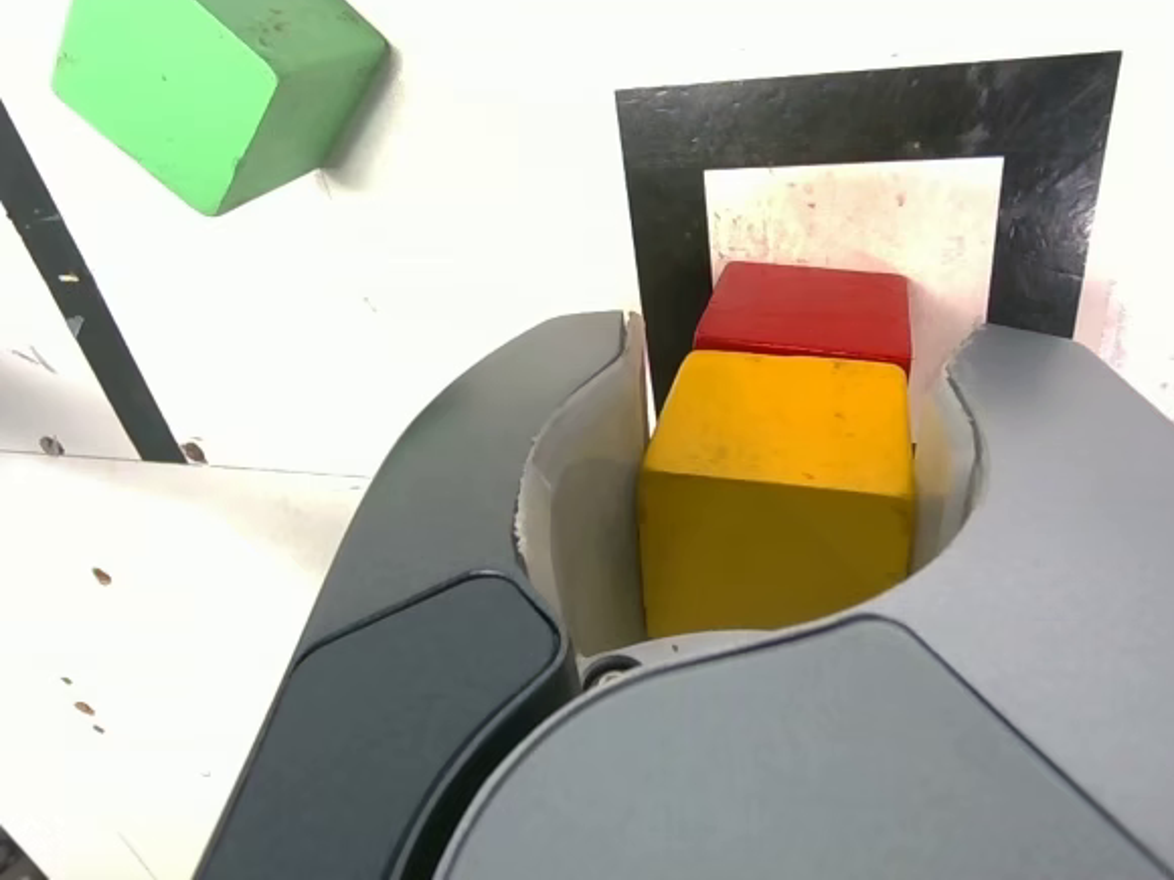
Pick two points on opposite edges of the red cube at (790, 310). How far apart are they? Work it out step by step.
Real size ≈ 4.0 cm
Endpoints: (708, 302), (910, 323)
Apparent size = √((910 - 708)² + (323 - 302)²) = 203 px
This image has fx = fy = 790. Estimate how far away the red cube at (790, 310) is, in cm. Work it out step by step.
Distance from the camera = focal length × real size / apparent size = 790 × 4.0 / 203 = 15.6 cm
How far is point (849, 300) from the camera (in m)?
0.161
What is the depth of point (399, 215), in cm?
19.8
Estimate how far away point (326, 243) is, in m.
0.208
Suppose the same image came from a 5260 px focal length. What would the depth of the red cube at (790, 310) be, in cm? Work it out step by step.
Distance from the camera = focal length × real size / apparent size = 5260 × 4.0 / 203 = 103.6 cm
